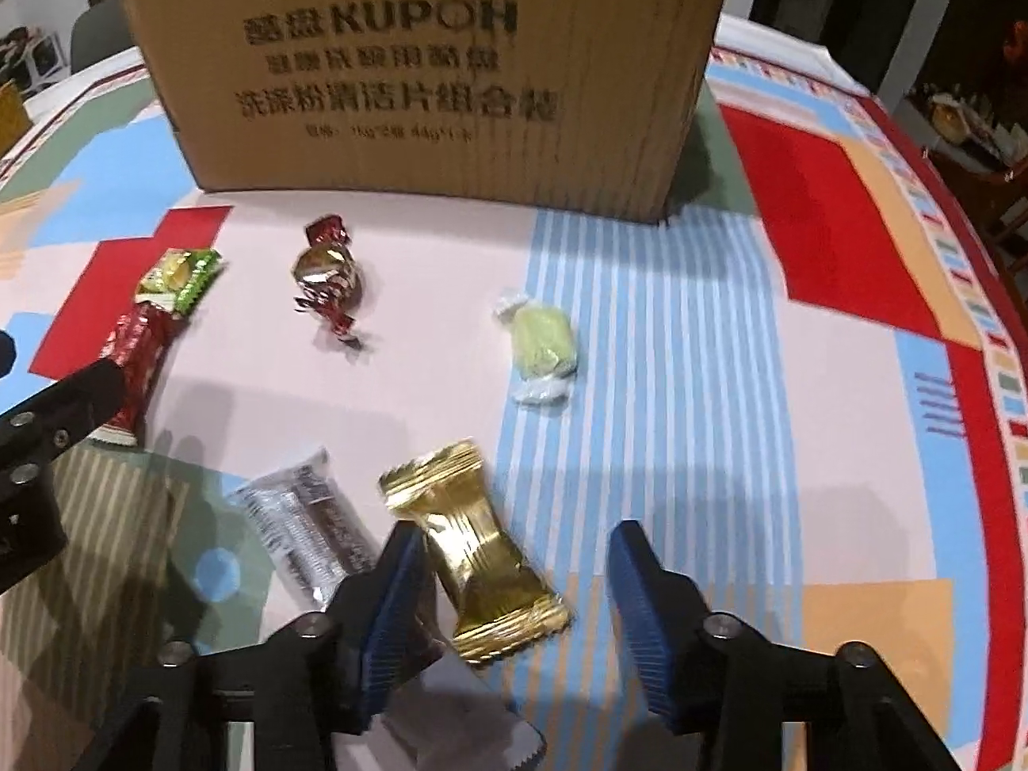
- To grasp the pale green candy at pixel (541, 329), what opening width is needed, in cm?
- That'd be about 2.0 cm.
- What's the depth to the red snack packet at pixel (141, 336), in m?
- Roughly 0.143 m from the viewpoint.
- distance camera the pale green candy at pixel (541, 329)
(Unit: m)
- Looks like 0.155 m.
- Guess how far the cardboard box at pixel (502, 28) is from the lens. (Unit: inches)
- I'd estimate 4.8 in.
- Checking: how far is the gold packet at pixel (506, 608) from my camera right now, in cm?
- Roughly 11.6 cm.
